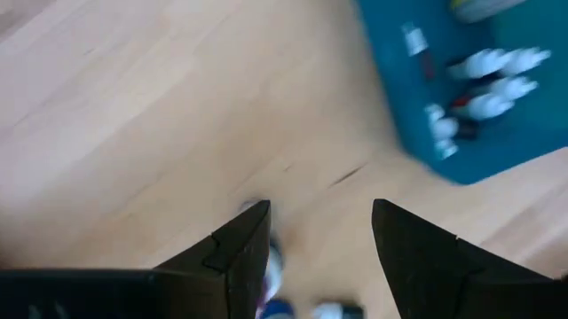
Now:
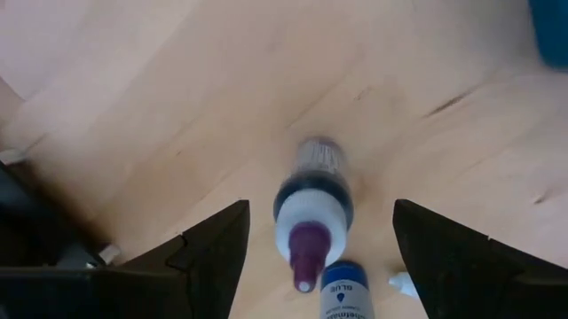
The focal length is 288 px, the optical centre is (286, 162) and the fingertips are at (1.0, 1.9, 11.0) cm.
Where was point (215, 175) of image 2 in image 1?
[165, 232]
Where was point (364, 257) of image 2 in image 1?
[294, 293]
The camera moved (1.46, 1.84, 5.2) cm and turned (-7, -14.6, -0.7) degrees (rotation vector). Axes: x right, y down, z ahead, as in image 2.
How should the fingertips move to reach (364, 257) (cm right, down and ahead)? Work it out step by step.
Same point in image 1: (294, 293)
Lens distortion: small
With the camera's turn undone = (294, 293) rotated by (7, 14.6, 0.7) degrees = (366, 257)
Parallax in x = 366 − 364 = 2 px, too small to triangulate
Estimated depth ≈ 21.7 cm
Right of the camera = (x − centre x) × depth ÷ focal length = (364 − 286) × 21.7 ÷ 288 = 5.9 cm
Down from the camera = (y − centre y) × depth ÷ focal length = (257 − 162) × 21.7 ÷ 288 = 7.2 cm
From the fingertips = (right, down, depth) − fingertips = (5.9, 7.2, 21.7) − (1.0, 1.9, 11.0) = (4.9, 5.3, 10.7) cm
If I closed now, would that point be between the fingertips? no
